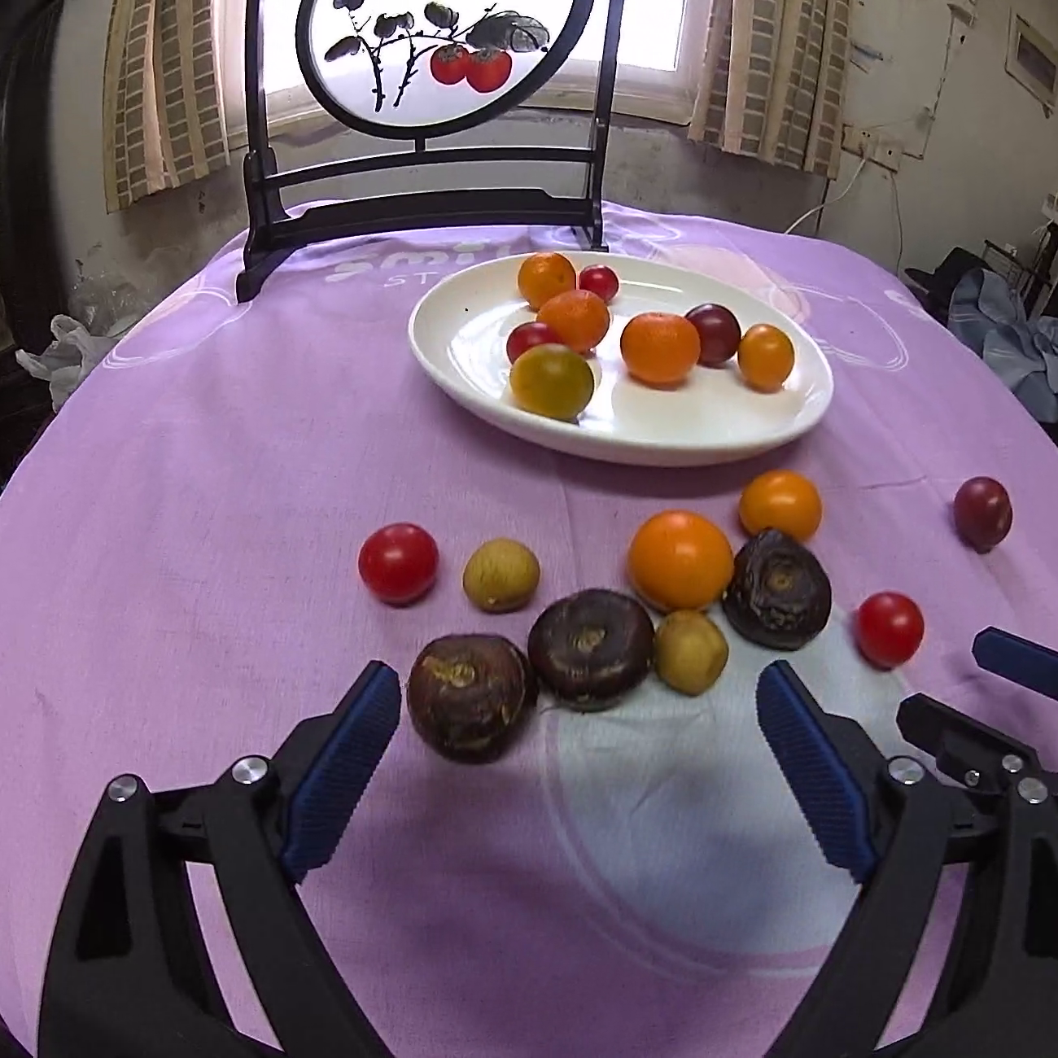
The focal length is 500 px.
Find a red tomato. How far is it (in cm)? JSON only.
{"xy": [399, 563], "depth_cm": 17.0}
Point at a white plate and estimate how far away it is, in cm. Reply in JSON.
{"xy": [714, 424], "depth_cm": 26.1}
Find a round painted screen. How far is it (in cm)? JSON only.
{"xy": [421, 221], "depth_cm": 40.8}
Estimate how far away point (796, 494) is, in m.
0.201
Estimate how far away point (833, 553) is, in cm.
21.8
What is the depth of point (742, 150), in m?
0.672
